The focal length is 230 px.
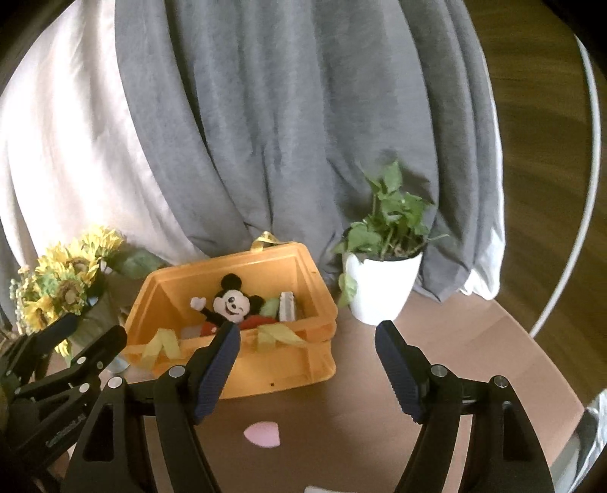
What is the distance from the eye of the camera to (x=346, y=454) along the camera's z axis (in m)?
0.22

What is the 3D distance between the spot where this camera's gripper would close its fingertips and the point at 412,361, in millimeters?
66

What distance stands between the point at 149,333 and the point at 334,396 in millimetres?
291

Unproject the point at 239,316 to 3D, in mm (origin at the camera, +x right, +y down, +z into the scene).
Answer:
(-110, 90, 357)

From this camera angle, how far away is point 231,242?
1.406ft

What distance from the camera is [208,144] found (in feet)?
1.05

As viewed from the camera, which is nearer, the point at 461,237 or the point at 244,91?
the point at 244,91

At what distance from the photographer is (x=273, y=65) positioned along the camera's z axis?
25.3 centimetres

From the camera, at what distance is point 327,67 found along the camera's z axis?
12.22 inches

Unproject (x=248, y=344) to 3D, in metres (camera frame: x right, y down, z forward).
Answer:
(-0.064, 0.091, 0.239)

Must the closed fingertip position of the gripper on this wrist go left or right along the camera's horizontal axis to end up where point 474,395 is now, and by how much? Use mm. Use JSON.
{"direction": "right", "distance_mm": 60}

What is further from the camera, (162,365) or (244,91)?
(244,91)

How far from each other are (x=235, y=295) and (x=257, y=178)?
8.01 inches

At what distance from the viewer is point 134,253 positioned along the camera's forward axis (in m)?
0.35

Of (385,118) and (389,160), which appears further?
(389,160)

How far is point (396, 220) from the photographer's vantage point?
306 millimetres

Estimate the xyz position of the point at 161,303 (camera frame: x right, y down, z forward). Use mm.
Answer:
(-254, 75, 345)

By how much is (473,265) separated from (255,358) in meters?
0.44

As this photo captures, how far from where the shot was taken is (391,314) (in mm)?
396

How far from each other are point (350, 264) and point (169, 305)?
329mm

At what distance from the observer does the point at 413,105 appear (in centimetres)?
28.7

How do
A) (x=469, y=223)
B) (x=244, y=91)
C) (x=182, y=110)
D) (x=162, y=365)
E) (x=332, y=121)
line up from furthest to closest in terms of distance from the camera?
(x=332, y=121)
(x=469, y=223)
(x=244, y=91)
(x=182, y=110)
(x=162, y=365)

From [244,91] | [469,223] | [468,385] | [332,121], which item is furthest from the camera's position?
[332,121]

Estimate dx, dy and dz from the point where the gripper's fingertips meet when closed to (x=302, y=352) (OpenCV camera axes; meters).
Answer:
(-0.008, 0.080, 0.154)

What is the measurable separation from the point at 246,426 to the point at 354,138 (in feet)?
1.62

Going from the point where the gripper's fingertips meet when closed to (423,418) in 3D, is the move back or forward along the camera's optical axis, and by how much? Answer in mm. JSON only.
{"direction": "back", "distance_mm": 73}

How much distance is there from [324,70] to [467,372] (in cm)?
58.0
